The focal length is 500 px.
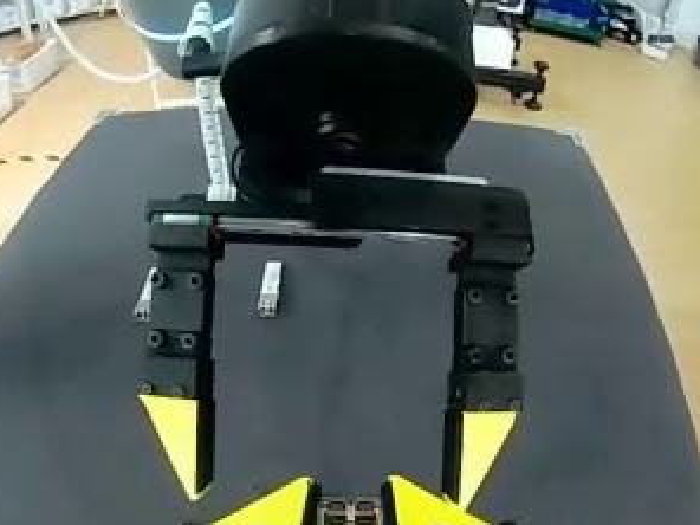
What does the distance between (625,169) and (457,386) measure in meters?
2.178

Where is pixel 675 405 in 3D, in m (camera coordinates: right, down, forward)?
(0.262, 0.111, 0.328)

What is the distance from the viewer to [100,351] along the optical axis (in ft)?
1.201

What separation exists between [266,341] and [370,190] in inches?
9.42

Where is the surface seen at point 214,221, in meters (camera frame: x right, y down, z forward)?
(-0.048, -0.015, 0.173)

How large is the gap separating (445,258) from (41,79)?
333.8cm

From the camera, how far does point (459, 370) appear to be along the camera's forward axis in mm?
163

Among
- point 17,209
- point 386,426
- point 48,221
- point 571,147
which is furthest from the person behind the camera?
point 17,209

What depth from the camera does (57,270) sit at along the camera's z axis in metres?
0.430

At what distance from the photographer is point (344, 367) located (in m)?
0.361

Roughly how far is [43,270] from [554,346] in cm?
47.7

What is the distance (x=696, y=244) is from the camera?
1.609m

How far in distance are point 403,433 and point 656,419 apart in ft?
0.662

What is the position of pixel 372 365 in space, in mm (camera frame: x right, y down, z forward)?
(16, 76, 363)

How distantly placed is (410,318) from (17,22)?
16.170 feet

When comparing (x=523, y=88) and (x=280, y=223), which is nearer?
(x=280, y=223)

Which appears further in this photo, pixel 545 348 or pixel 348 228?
pixel 545 348

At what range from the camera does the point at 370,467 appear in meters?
0.306

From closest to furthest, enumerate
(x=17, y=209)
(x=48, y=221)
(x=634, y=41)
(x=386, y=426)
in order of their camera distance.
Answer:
(x=386, y=426), (x=48, y=221), (x=17, y=209), (x=634, y=41)

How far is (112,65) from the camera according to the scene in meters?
2.763

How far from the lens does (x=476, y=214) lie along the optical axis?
166 mm

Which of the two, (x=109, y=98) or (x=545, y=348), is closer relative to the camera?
(x=545, y=348)

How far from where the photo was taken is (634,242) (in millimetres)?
1607
